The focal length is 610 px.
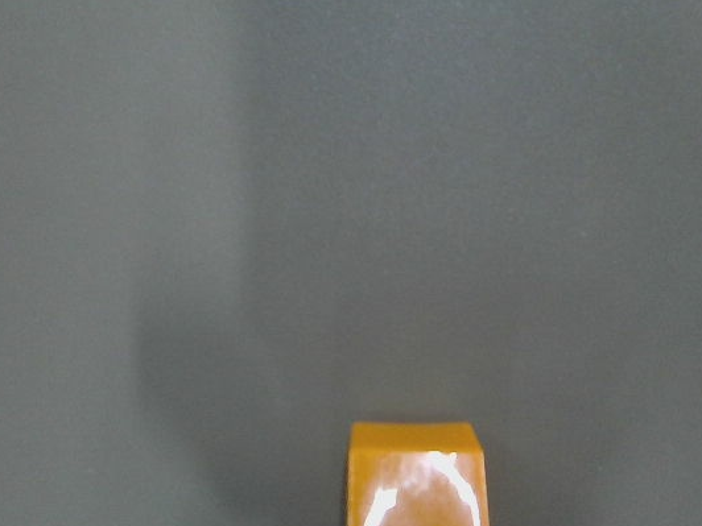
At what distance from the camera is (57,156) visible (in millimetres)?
168

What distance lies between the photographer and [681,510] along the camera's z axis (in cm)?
16.5

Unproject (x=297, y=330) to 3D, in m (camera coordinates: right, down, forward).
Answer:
(-0.015, 0.019, 0.168)

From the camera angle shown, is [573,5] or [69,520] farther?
[69,520]

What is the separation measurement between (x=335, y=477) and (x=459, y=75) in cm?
11.5

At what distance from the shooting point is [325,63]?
0.162 metres

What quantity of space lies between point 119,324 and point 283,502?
0.223ft

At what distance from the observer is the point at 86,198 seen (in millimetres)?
169

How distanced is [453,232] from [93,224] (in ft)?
0.323

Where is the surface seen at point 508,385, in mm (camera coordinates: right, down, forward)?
(43, 34, 166)

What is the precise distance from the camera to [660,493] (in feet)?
0.543

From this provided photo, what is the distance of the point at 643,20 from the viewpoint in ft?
0.512

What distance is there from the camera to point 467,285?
0.164 metres

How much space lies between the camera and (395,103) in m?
0.162

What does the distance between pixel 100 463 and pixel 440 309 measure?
0.347 feet

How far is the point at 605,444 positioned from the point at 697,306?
4.5cm

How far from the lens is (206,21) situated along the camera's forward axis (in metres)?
0.163

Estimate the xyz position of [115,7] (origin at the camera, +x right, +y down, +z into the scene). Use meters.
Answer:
(-0.063, -0.068, 0.164)

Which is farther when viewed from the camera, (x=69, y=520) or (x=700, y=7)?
(x=69, y=520)

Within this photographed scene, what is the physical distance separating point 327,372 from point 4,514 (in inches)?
4.09
